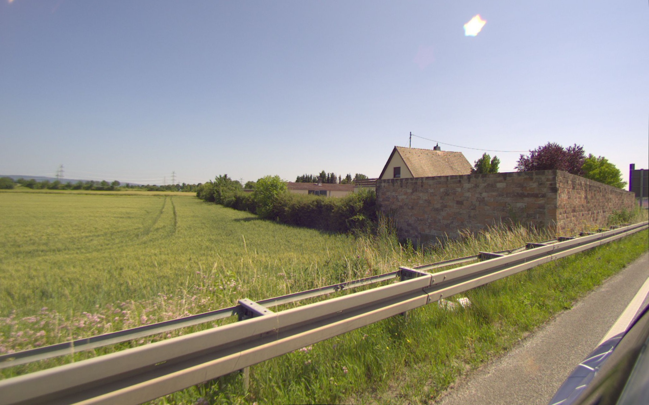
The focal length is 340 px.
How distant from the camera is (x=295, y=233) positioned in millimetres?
18311

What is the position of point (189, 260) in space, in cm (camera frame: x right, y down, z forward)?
(-400, 182, 1027)

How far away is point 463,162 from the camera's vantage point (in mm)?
41804

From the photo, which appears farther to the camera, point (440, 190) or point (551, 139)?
point (551, 139)

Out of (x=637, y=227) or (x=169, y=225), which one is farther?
(x=169, y=225)

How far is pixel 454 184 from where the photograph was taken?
12.9 meters

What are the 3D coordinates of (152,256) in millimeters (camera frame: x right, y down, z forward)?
(-5618, 1866, 11244)

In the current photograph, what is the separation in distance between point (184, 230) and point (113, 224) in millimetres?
6719

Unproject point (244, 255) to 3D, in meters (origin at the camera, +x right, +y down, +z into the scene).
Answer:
(-2.33, 1.71, 10.39)

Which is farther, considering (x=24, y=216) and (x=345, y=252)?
(x=24, y=216)

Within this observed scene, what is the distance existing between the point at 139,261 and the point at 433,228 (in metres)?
10.8

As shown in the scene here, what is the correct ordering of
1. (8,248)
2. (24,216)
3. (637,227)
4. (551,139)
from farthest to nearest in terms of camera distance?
(551,139)
(24,216)
(8,248)
(637,227)

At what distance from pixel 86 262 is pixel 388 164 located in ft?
116

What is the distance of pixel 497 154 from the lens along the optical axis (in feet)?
135

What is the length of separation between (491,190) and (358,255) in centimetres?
503

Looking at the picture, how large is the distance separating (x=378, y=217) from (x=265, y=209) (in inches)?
609

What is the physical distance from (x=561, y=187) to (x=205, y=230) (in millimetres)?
18660

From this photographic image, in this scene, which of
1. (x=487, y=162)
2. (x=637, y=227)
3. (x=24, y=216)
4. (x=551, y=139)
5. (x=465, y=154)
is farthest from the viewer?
(x=465, y=154)

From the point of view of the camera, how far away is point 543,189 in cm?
984

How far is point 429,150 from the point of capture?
4133cm

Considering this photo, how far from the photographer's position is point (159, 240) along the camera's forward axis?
1565 centimetres

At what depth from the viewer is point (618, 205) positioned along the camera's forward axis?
65.2 ft

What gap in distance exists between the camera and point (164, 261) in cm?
966
